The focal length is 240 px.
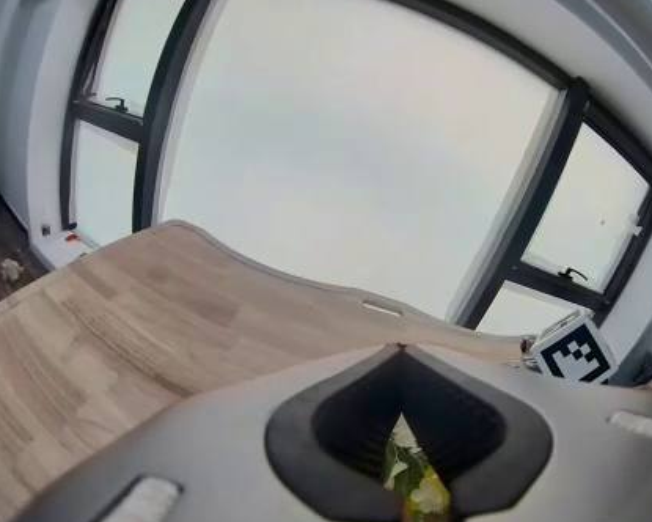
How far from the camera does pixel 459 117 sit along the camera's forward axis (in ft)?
2.336

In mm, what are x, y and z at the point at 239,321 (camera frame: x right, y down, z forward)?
(-171, 118, 476)

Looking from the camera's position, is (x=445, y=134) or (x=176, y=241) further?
(x=445, y=134)

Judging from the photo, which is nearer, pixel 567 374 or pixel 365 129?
pixel 567 374

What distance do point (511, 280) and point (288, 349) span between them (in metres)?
0.975

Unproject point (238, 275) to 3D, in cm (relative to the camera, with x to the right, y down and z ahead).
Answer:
(-21.5, 3.8, 59.6)

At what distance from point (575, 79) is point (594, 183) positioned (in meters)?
0.513

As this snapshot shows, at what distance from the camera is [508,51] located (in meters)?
0.518

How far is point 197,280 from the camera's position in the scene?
1.756 ft

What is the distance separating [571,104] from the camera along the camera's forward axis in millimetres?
481

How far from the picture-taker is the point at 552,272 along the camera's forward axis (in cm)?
82.5

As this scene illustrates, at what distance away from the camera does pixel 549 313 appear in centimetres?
92.0

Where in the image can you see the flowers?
[418,499]

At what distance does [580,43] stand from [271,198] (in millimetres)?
1325

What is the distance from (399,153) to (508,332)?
3.554 feet

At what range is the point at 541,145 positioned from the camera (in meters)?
0.633

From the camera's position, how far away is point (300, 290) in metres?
0.625

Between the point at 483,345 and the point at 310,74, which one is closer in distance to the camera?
the point at 483,345
